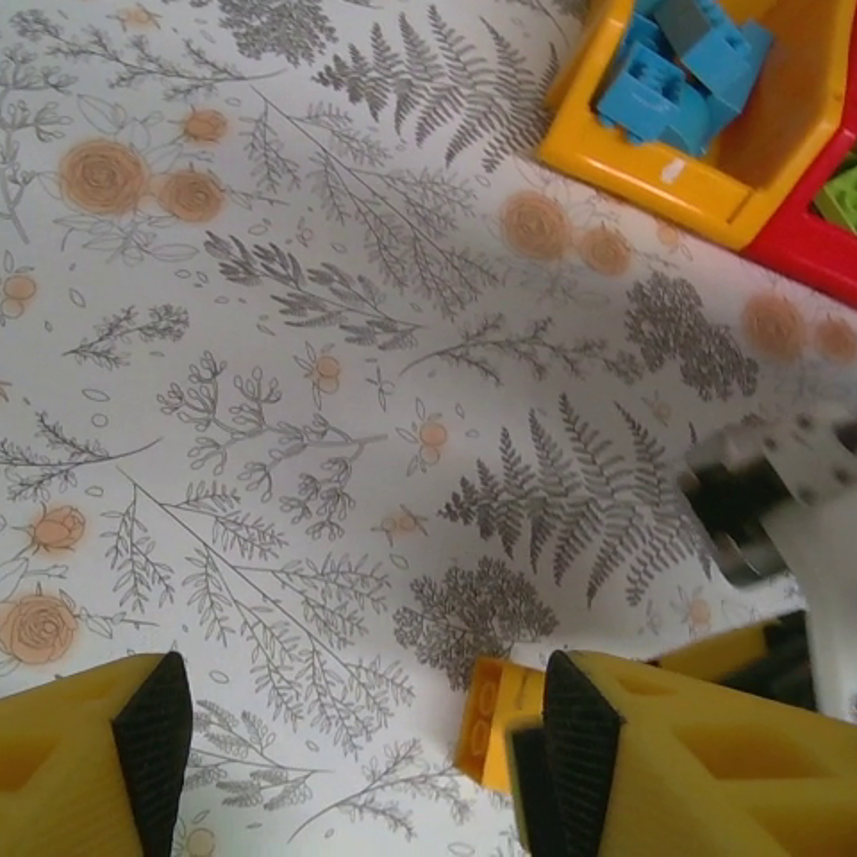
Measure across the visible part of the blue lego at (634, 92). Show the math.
Real size ≈ 3.4 cm
Edges: (610, 76), (673, 117)
Size in the image = √((673 − 610)² + (117 − 76)²) = 75 px
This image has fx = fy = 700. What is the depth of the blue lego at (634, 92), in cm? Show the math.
Distance from the camera = focal length × real size ÷ size in the image = 700 × 3.4 ÷ 75 = 31.7 cm
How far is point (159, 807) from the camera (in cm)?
8.2
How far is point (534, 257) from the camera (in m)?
0.360
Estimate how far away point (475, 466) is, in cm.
32.7
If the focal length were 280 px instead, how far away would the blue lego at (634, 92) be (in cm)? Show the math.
Distance from the camera = focal length × real size ÷ size in the image = 280 × 3.4 ÷ 75 = 12.7 cm
